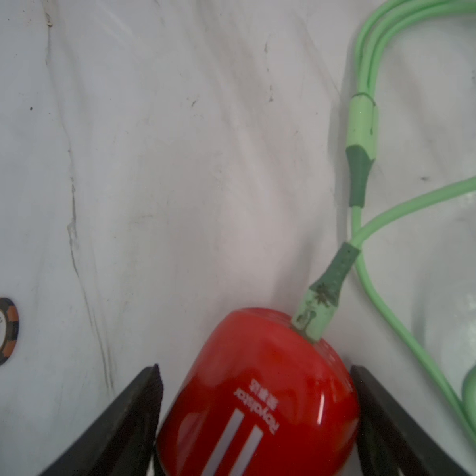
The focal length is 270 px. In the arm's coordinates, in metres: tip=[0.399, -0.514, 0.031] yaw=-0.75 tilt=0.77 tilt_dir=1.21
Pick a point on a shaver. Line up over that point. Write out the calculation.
Shaver: at (261, 404)
Where the gripper would land: (255, 382)
Offset right in the image ≈ 0.009 m
Offset up in the image ≈ 0.000 m
Image right, in the arm's axes = (cos(yaw), sin(yaw)) = (cos(-0.75), sin(-0.75)) = (0.732, -0.682)
Image up, in the arm's axes = (-sin(yaw), cos(yaw)) = (0.682, 0.732)
Move = offset right × image right + offset up × image up = 0.009 × (0.732, -0.682) + 0.000 × (0.682, 0.732) = (0.007, -0.006) m
Target = tip + move = (0.399, -0.514) + (0.007, -0.006) = (0.406, -0.520) m
Distance to move = √(0.007² + (-0.006)²) = 0.009 m
Lined up to begin with (within 0.02 m)? 0.009 < 0.02, so yes
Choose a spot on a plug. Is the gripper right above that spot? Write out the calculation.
Plug: at (321, 301)
Where the gripper would land: (255, 382)
Offset right in the image ≈ 0.025 m
Offset up in the image ≈ 0.026 m
Image right, in the arm's axes = (cos(yaw), sin(yaw)) = (cos(-0.75), sin(-0.75)) = (0.732, -0.682)
Image up, in the arm's axes = (-sin(yaw), cos(yaw)) = (0.682, 0.732)
Move = offset right × image right + offset up × image up = 0.025 × (0.732, -0.682) + 0.026 × (0.682, 0.732) = (0.036, 0.002) m
Target = tip + move = (0.399, -0.514) + (0.036, 0.002) = (0.435, -0.512) m
Distance to move = √(0.036² + 0.002²) = 0.036 m
Lined up (within 0.02 m)? 0.036 ≥ 0.02, so no
